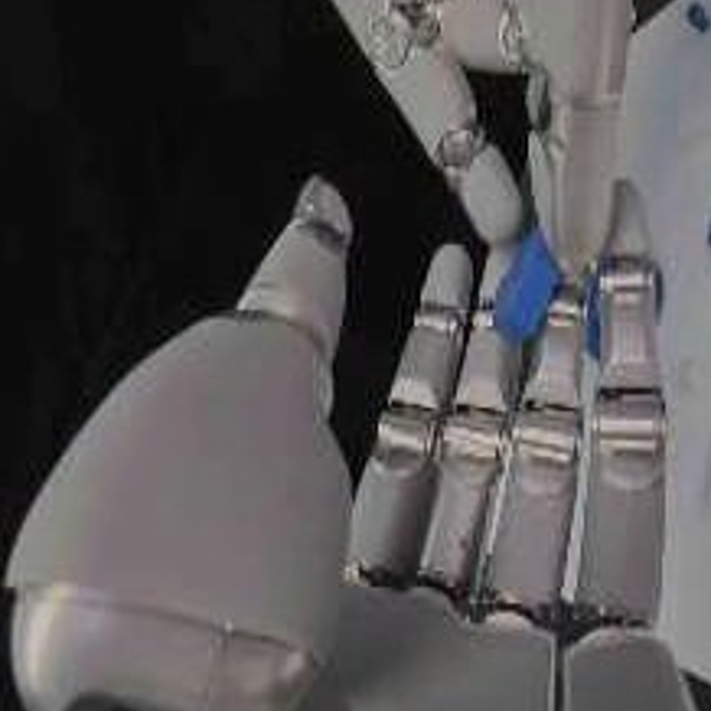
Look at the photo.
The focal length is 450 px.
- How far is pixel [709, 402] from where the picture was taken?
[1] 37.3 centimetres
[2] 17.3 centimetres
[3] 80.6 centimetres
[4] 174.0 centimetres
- 2
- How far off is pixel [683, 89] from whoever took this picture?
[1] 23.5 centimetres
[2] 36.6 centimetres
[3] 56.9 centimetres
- 1
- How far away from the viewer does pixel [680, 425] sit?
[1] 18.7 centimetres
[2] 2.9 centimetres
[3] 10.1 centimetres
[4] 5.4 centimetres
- 1
